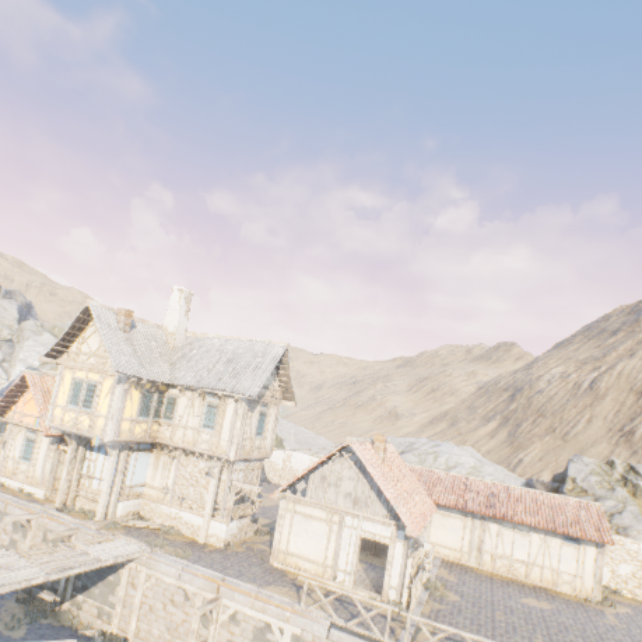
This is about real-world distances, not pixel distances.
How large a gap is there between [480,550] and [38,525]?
73.6 feet

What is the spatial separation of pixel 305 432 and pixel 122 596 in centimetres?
3007

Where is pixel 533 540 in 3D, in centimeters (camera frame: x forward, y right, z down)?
(2353, 1120, 1176)

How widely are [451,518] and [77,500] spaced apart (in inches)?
793

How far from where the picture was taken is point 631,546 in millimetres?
24680

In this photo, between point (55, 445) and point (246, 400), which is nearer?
point (246, 400)

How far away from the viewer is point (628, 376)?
2548 inches

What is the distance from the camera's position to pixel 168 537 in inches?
766

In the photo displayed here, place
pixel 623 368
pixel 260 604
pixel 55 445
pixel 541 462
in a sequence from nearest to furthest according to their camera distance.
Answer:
1. pixel 260 604
2. pixel 55 445
3. pixel 541 462
4. pixel 623 368

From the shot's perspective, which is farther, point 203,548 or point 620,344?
point 620,344

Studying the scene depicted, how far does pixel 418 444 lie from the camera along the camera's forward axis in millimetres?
42462

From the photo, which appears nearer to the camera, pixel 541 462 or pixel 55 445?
pixel 55 445

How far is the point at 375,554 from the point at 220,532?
8.38 metres

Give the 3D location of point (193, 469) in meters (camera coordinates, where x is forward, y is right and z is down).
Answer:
(21.20, -6.32, 7.40)

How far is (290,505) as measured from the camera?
19025 millimetres

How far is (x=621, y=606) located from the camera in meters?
22.2

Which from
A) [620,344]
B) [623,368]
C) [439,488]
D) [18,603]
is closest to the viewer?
[18,603]

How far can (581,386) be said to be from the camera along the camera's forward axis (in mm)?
68334

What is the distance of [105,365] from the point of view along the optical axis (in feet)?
65.2

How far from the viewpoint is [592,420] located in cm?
5961

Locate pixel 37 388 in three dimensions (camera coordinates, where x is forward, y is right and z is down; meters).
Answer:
(22.63, -15.09, 3.64)

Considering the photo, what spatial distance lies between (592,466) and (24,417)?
38788mm

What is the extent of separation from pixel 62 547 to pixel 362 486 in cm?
1190
